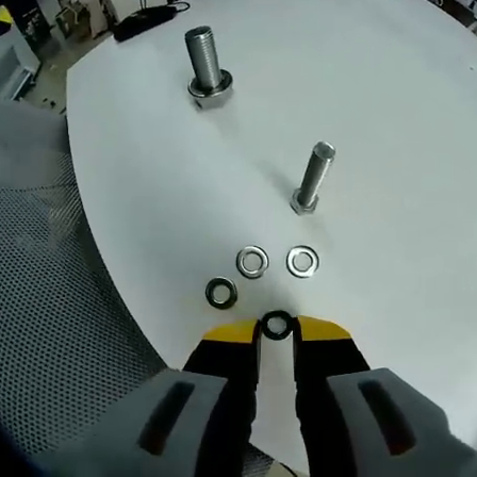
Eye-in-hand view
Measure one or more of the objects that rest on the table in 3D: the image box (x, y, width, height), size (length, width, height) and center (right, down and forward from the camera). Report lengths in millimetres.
1. silver metal bolt: [291, 142, 44, 73]; [14, 14, 60]; [36, -26, 106] mm

